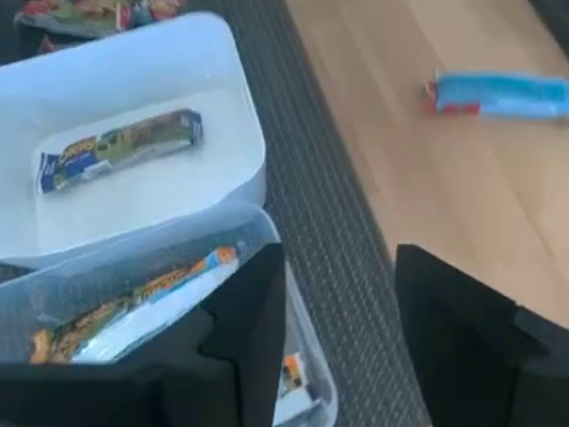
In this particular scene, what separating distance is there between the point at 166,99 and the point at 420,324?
0.350 m

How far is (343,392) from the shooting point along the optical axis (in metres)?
0.314

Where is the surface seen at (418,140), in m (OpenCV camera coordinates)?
(0.108, -0.059, 0.374)

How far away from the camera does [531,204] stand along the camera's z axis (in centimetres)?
34.8

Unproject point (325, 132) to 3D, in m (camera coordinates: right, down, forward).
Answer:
(0.034, -0.066, 0.383)

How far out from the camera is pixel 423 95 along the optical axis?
388mm

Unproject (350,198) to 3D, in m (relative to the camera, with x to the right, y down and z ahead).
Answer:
(0.051, -0.012, 0.361)

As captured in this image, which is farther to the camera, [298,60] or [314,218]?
[298,60]

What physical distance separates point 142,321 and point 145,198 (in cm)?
10.9

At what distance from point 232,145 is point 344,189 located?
0.315ft

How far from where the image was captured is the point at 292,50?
0.414 metres

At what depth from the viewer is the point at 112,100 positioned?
0.380 metres

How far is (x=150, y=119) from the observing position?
36.6 centimetres

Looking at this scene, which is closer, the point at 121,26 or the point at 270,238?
the point at 270,238

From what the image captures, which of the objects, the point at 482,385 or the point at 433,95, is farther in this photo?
the point at 433,95

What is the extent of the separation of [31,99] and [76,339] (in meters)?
0.184

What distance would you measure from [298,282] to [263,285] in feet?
0.854

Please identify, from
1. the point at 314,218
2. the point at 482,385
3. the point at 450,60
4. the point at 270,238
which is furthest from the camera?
the point at 450,60

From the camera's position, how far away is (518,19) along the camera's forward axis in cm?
40.7

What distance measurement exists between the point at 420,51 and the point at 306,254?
8.18 inches

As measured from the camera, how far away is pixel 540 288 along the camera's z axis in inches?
12.87

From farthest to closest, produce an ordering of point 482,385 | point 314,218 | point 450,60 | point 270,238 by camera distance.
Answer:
point 450,60, point 314,218, point 270,238, point 482,385

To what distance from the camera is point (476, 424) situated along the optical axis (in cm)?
6.8
